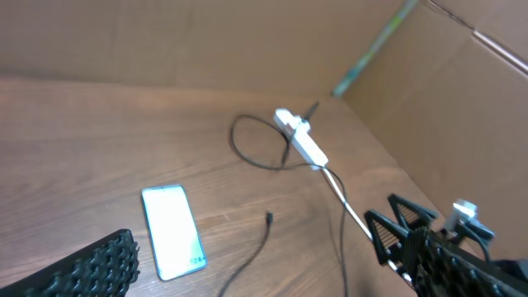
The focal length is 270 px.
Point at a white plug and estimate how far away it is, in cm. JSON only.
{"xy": [290, 123], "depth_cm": 74.3}
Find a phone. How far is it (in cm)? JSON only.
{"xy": [176, 243], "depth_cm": 43.8}
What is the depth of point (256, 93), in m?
0.86
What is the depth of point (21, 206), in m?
0.38
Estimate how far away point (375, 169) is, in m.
0.89
